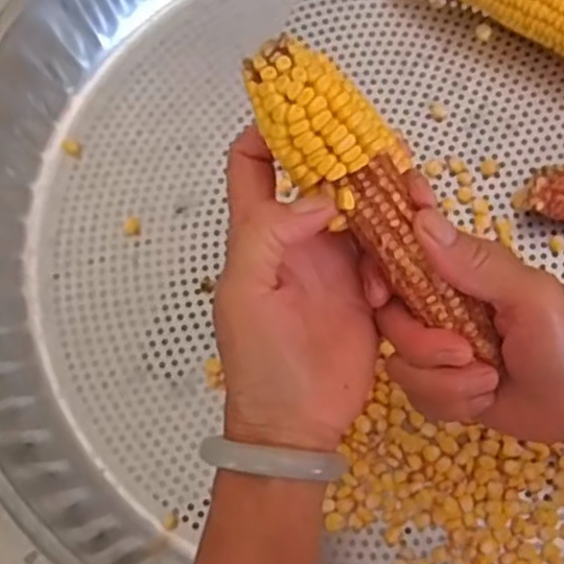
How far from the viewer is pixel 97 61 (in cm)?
53.3

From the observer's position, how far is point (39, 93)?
509 mm

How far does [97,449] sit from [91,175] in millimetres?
178

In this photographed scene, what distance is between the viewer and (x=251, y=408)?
294mm

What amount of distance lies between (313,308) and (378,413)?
0.126 meters

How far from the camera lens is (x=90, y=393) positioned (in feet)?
1.516

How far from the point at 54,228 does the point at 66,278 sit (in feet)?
0.112

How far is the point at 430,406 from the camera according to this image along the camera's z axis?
0.327 metres

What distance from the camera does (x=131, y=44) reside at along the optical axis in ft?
1.759

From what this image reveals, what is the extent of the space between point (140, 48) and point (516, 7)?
9.75 inches

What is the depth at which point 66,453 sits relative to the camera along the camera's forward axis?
439 mm

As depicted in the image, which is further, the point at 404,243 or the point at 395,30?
the point at 395,30

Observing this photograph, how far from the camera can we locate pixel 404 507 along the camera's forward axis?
405mm

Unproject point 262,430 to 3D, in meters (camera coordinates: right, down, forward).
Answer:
(-0.007, 0.061, 0.295)

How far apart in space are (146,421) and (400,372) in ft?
0.624

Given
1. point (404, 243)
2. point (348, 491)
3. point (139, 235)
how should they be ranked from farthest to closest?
point (139, 235) > point (348, 491) > point (404, 243)

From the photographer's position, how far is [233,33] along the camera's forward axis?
53.4cm

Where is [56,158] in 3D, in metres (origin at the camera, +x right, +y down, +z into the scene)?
(-0.138, -0.074, 0.514)

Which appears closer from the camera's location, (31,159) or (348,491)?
(348,491)

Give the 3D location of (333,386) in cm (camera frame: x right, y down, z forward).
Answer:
(2.3, 4.5, 30.4)

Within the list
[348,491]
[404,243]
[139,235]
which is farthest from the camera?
[139,235]

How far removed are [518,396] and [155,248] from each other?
26.1 cm
